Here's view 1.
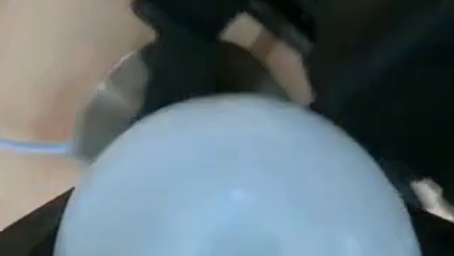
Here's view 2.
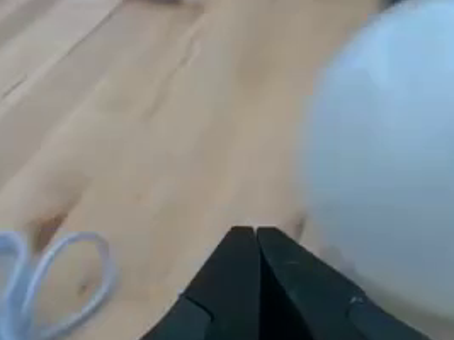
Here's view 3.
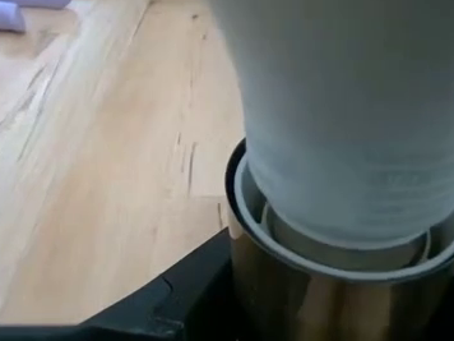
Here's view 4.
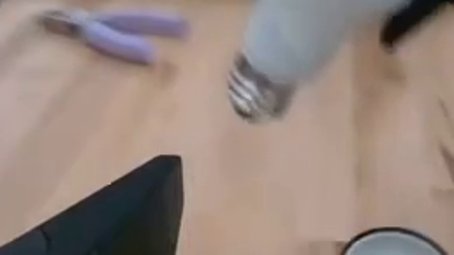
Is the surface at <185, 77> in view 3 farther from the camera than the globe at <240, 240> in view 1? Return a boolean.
True

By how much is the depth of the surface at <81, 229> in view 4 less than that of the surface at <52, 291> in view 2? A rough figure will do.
0.16 m

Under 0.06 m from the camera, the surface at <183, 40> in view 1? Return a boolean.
False

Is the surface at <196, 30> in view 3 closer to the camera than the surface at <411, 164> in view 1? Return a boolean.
False

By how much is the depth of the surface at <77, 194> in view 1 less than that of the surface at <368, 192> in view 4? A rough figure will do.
0.26 m

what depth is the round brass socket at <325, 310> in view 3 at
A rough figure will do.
0.06 m

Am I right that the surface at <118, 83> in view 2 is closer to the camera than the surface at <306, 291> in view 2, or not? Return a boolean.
False

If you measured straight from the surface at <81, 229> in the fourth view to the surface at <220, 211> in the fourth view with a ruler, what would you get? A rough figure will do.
0.26 m

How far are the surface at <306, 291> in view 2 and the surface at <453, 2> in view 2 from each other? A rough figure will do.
0.08 m

